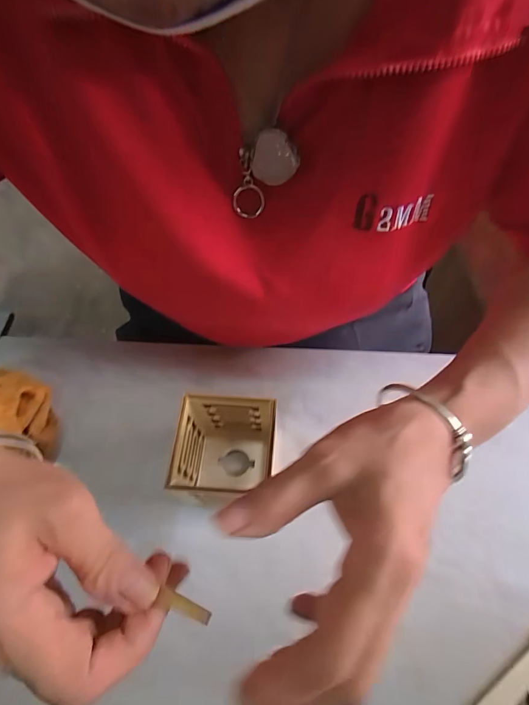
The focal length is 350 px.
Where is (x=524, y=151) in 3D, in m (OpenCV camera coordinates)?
(0.140, -0.108, 0.192)

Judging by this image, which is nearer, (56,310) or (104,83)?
(104,83)

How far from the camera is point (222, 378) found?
350mm

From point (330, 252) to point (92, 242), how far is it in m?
0.16

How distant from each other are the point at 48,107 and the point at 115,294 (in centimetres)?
110.7

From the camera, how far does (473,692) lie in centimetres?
22.7

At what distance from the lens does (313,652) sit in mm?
126

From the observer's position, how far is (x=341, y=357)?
13.73 inches

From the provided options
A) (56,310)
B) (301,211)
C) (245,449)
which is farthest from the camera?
(56,310)

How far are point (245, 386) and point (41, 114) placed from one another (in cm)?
24.5

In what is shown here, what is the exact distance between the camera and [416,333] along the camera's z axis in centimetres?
42.7

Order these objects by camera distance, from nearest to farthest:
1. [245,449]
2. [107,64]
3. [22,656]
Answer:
[22,656], [107,64], [245,449]

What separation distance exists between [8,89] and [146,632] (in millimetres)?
253

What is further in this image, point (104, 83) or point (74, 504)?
point (104, 83)

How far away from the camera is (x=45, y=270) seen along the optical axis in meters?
1.35

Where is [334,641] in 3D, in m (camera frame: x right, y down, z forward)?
(0.026, 0.105, 0.124)

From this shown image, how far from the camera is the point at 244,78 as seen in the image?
178mm

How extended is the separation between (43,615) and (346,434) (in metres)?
0.14

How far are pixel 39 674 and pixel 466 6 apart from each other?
291mm

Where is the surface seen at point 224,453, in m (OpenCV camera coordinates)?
(-0.035, 0.090, 0.308)

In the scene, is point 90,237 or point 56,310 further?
point 56,310

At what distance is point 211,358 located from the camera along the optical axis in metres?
0.36

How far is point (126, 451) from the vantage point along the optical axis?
31.8 cm
